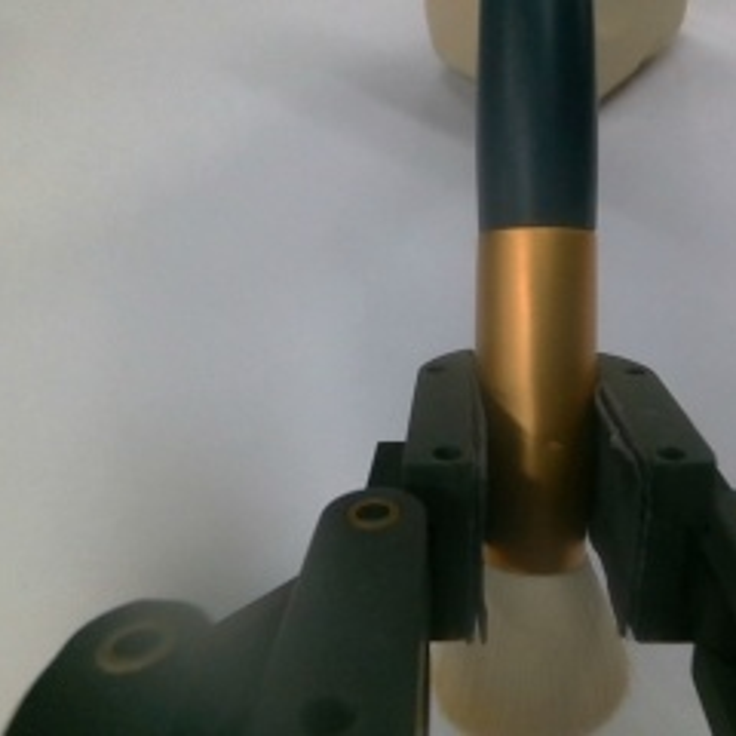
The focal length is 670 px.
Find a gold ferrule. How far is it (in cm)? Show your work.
Location: (538, 363)
Edge pixels: (536, 228), (536, 571)
Size in the image = 571 − 228 = 343 px
Actual size ≈ 4.1 cm
Distance from the camera = focal length × actual size / size in the image = 670 × 4.1 / 343 = 8.0 cm
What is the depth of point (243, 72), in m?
0.298
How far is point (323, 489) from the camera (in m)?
0.184
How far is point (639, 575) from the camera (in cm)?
6.9
